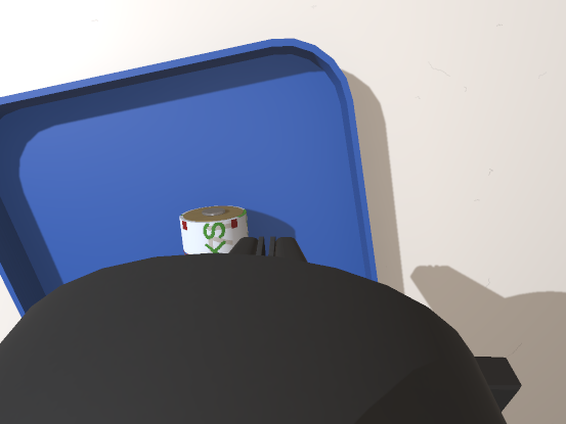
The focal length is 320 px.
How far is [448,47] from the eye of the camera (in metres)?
0.159

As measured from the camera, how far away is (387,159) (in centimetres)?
17.4

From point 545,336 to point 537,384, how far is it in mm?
39

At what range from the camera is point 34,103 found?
0.160m

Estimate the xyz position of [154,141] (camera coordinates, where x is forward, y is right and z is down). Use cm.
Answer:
(16.9, -6.7, -3.7)

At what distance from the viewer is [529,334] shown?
203mm

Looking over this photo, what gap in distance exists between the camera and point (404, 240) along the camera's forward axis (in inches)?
7.32

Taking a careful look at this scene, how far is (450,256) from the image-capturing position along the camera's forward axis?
189 millimetres

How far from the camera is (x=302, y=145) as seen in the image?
0.554ft

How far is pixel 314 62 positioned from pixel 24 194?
17.0 centimetres

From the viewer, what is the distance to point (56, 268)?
0.187m

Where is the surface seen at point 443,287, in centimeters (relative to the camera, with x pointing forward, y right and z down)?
(19.4, 10.0, 4.7)

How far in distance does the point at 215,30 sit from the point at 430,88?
11.3 cm

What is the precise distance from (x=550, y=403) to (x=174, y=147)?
0.302m
